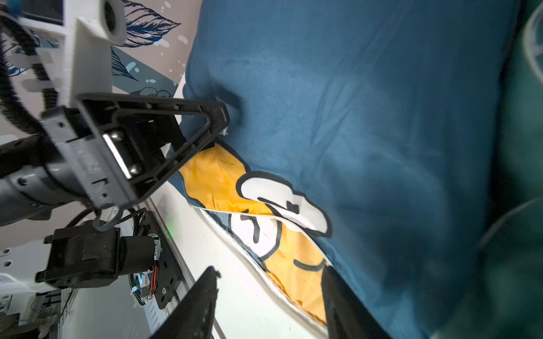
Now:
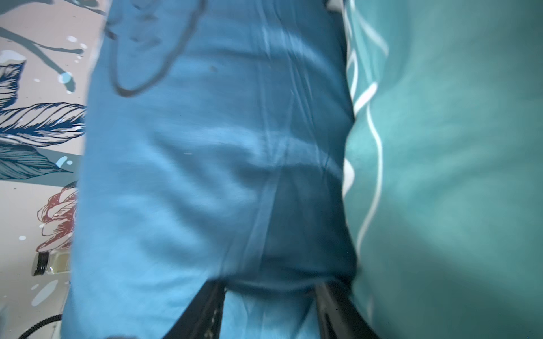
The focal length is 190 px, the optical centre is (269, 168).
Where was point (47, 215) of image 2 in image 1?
hidden
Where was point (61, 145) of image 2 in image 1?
[131, 50]
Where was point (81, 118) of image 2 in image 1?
[152, 25]
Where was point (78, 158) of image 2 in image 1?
[146, 67]
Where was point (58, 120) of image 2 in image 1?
[133, 22]
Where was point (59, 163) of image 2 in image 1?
[128, 68]
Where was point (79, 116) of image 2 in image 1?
[151, 23]
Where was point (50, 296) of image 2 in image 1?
hidden
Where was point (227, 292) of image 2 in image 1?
moved
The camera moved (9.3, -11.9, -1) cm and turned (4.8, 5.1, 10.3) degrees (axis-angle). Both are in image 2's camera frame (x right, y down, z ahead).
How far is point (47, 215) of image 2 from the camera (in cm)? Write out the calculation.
Same point in image 1: hidden, so can't triangulate
Depth: about 49.7 cm
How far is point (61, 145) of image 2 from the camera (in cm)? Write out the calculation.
Same point in image 1: (131, 50)
Lens distortion: small, but non-square pixels can throw off triangulation
Depth: about 48.7 cm
